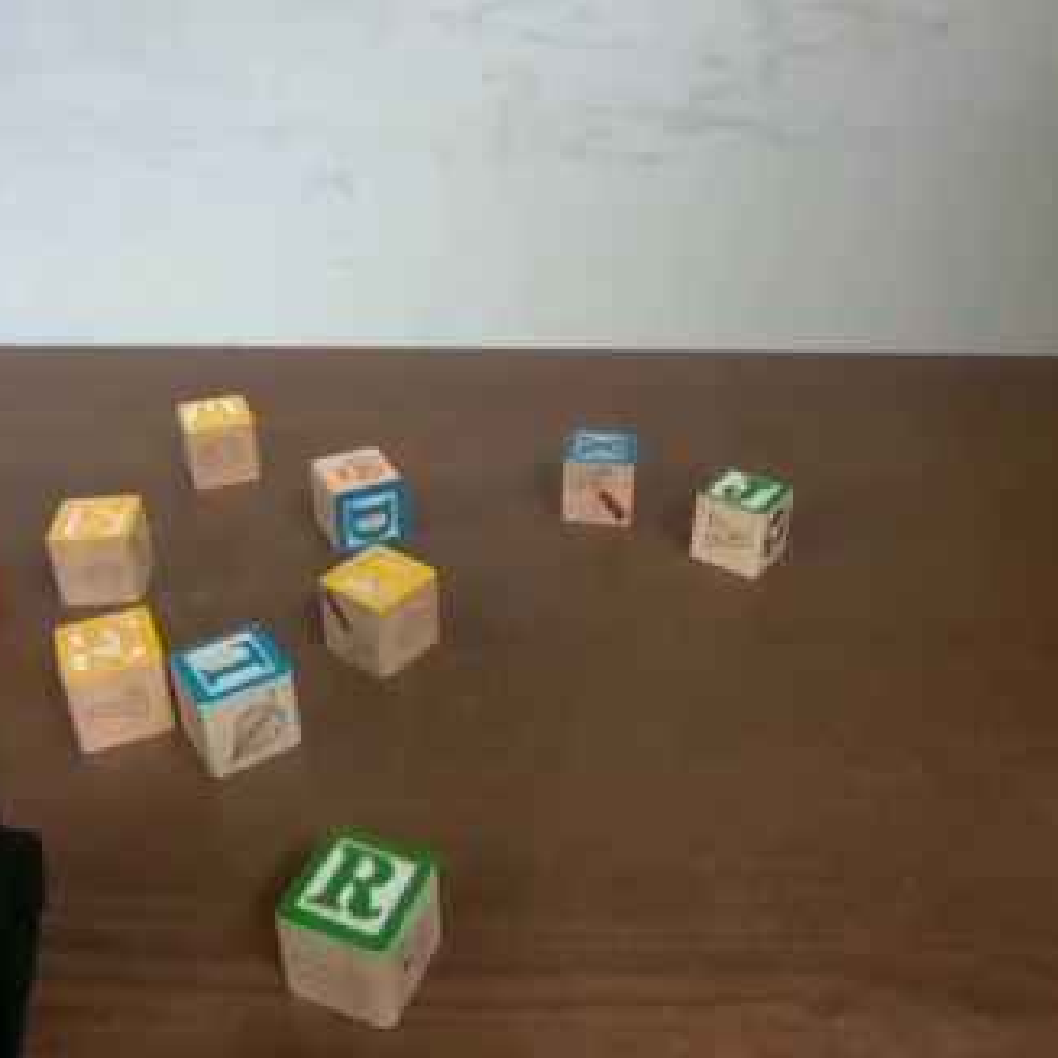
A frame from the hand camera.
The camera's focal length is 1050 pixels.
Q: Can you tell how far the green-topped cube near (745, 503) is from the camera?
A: about 42.1 centimetres
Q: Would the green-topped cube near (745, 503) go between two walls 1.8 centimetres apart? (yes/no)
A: no
